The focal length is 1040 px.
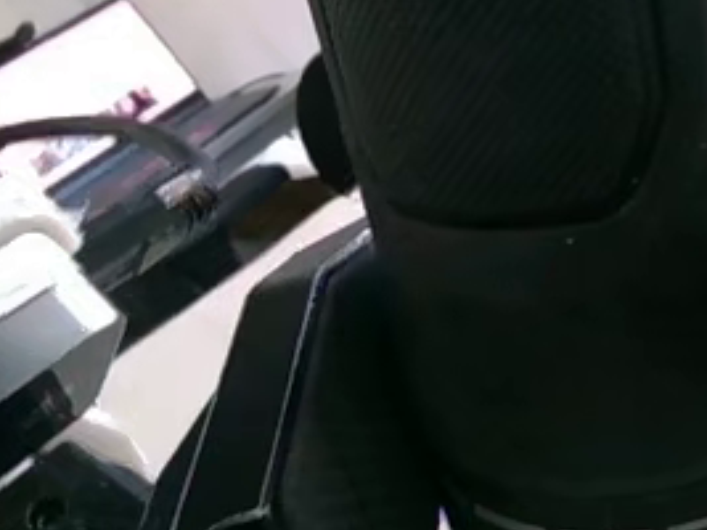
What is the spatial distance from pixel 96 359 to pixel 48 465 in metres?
0.030

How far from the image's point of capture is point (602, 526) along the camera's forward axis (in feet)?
0.258

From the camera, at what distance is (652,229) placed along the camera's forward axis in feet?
0.220

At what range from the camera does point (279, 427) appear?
6.9cm

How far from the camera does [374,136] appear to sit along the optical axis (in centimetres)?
7.3

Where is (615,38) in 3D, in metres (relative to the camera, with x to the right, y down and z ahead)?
(0.016, -0.014, 0.061)

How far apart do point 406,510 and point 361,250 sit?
0.021 metres

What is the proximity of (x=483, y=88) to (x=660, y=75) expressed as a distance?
0.037 feet

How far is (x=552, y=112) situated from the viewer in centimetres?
6.4

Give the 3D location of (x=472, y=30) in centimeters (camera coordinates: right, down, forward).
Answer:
(0.7, -1.5, 6.3)

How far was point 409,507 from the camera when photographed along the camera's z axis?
0.081 metres

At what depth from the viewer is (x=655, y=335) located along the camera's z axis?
0.232 ft

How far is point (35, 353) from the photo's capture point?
164 millimetres

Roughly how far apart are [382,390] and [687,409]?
0.023 meters

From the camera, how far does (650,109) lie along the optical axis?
63 mm

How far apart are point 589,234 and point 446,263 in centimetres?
1.1

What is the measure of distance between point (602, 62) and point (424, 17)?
1.1cm

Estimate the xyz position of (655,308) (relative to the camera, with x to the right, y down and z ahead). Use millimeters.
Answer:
(21, 3, 70)
